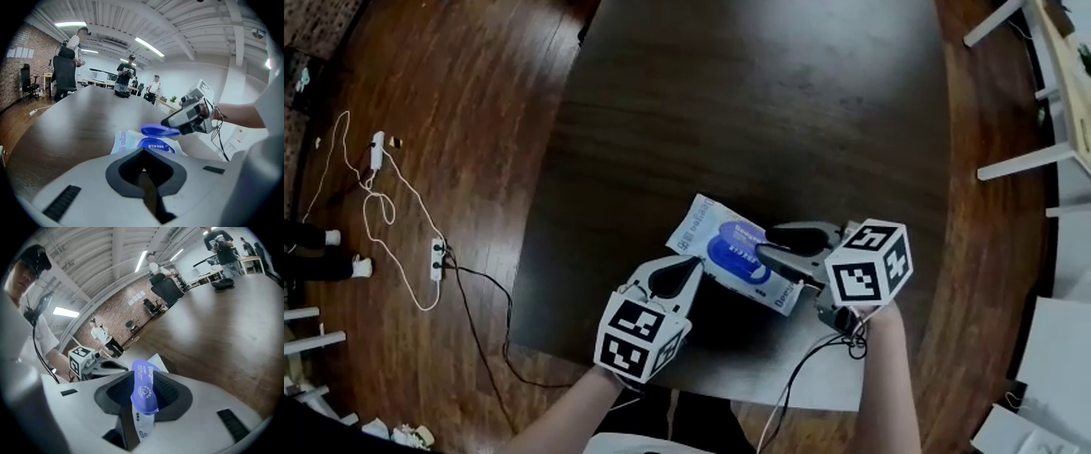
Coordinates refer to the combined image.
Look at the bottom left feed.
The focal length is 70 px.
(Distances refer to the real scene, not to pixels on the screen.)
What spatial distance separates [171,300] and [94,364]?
4.189 ft

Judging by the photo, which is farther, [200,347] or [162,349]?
[162,349]

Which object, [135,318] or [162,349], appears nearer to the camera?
[162,349]

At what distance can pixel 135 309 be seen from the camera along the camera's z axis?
3.521 m

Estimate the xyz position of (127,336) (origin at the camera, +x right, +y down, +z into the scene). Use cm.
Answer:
(-85.5, -8.8, 365.0)

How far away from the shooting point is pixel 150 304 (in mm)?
3313

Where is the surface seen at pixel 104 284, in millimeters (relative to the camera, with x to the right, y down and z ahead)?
(-1864, -2681, 2509)

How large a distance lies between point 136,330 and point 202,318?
3.528 meters

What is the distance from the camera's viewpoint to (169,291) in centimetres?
97.2

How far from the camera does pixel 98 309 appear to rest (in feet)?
9.486

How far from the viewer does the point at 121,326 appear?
344.4 cm

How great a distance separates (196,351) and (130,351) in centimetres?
35.4

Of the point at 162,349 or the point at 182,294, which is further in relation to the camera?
the point at 182,294

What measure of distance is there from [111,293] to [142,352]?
3.868m

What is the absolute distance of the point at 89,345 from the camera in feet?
9.873

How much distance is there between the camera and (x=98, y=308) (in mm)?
2873

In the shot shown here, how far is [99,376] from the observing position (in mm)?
150
